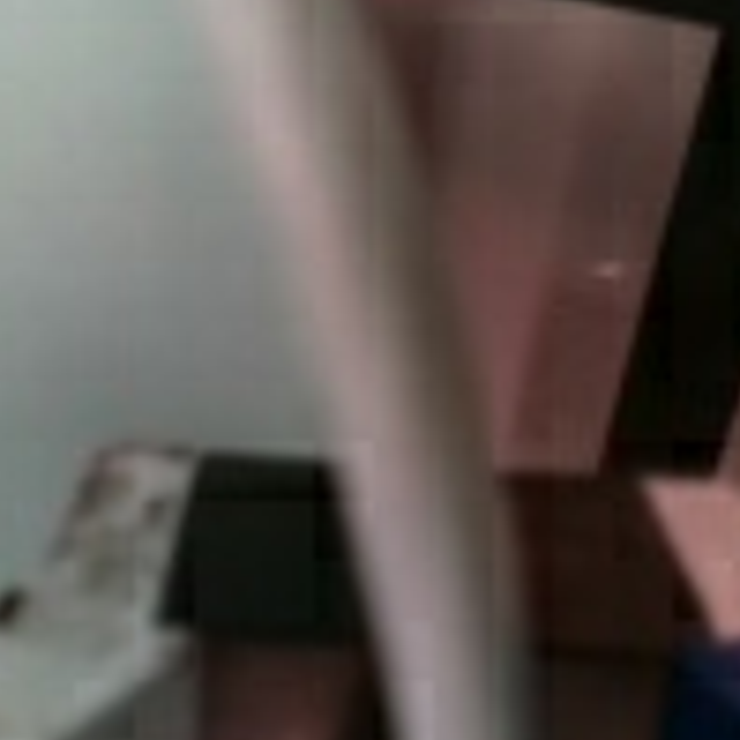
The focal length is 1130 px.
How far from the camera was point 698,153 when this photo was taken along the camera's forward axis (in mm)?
157

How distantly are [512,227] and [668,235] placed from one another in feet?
0.182

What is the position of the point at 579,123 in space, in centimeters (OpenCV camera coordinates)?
(3.7, -4.3, 20.0)

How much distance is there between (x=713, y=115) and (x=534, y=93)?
50 mm

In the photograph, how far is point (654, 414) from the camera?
171 mm

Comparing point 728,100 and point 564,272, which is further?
point 564,272

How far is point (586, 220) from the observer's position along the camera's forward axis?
0.208 metres

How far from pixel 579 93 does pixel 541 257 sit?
0.032 meters

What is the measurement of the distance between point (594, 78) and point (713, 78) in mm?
40

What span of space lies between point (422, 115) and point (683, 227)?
0.065 metres

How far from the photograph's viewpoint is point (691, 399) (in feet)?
0.552

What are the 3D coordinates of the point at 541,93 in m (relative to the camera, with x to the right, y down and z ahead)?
(0.030, -0.048, 0.199)

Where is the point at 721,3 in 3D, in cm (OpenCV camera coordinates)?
(4.6, -4.8, 15.1)

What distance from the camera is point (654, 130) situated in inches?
7.53

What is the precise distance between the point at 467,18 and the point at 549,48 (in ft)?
0.049

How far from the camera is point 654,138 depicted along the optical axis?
0.630 ft

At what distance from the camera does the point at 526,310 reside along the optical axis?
220 mm

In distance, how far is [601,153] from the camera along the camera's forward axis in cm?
20.1

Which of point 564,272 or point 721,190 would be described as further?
point 564,272

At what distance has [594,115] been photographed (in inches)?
7.76
